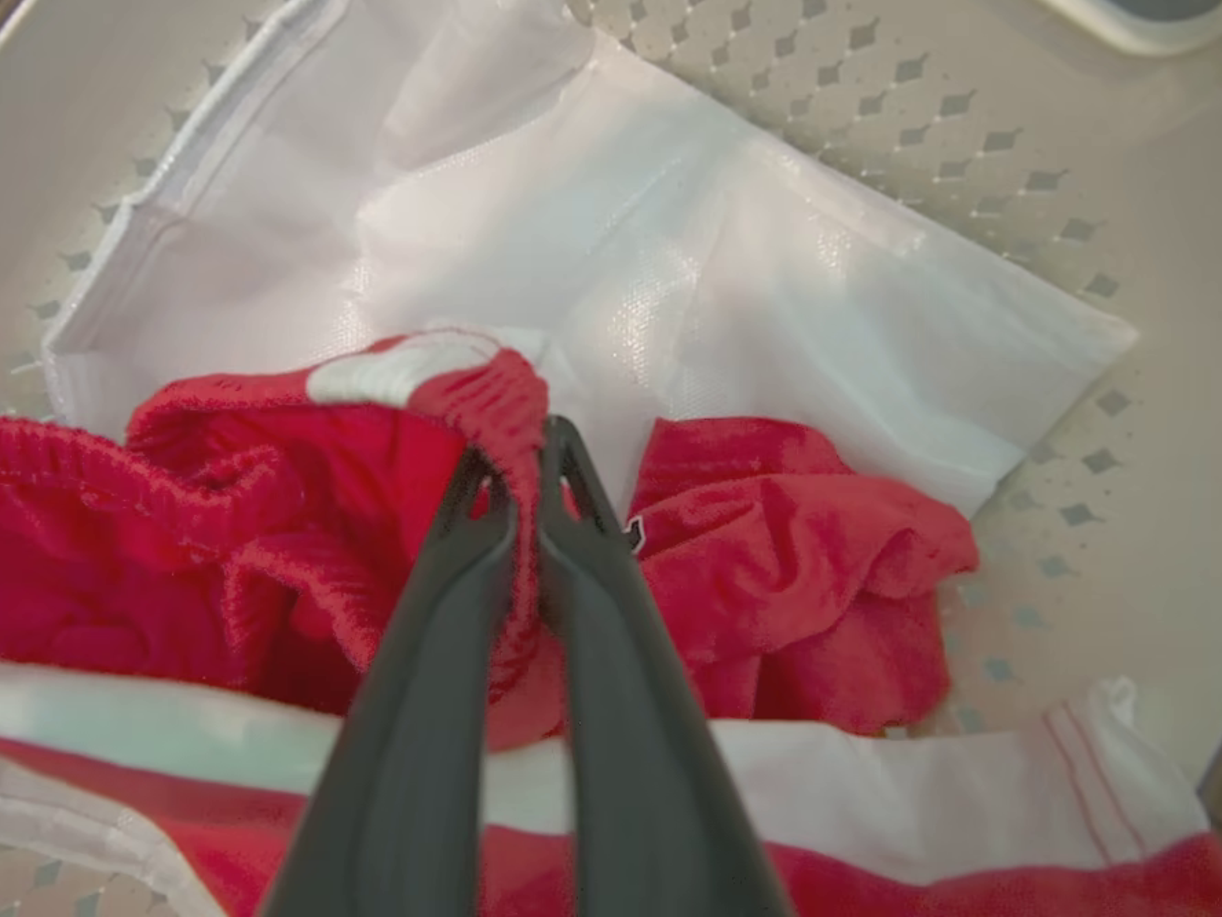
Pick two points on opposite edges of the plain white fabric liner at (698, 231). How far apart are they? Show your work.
Actual size ≈ 23.3 cm
Endpoints: (164, 159), (1031, 276)
Size in the image = √((1031 − 164)² + (276 − 159)²) = 875 px
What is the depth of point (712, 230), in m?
0.21
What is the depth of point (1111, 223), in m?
0.14
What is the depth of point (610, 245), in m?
0.22
